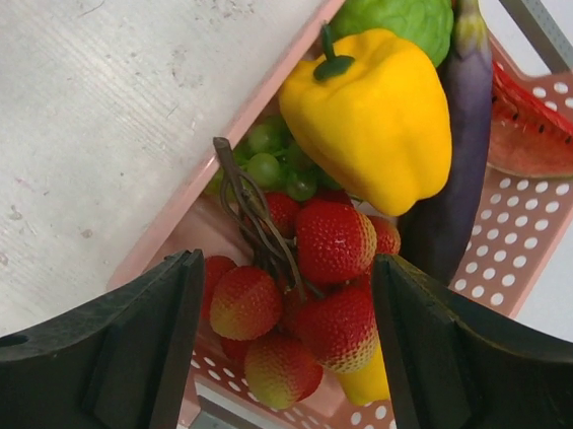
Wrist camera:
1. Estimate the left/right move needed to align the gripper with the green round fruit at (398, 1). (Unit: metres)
0.058 m to the right
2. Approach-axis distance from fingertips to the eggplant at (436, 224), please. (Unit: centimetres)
9.0 cm
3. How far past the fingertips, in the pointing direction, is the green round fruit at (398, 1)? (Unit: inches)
5.8 in
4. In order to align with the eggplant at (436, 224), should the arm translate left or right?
right
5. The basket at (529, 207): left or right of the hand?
right
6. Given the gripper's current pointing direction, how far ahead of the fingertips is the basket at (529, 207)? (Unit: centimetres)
11.4 cm
